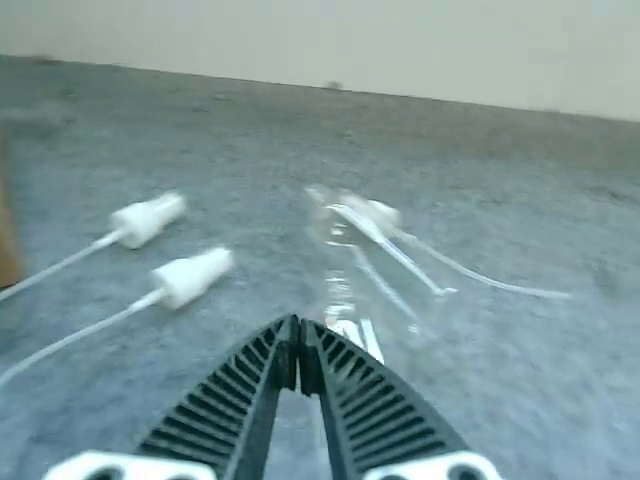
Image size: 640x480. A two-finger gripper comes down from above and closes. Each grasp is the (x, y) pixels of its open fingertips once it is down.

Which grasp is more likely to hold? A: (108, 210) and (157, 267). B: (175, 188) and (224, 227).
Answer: A

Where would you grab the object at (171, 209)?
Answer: [[126, 198], [195, 247]]

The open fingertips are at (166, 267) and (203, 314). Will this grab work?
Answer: Yes

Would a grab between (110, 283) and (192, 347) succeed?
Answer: No

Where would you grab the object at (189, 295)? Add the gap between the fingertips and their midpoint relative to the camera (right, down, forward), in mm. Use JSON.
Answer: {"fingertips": [[156, 253], [232, 319]], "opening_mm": 65, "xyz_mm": [-74, 23, 241]}

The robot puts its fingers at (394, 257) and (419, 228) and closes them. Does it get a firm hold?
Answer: No

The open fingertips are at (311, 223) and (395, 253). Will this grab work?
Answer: No

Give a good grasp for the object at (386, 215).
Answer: [[319, 207], [407, 237]]

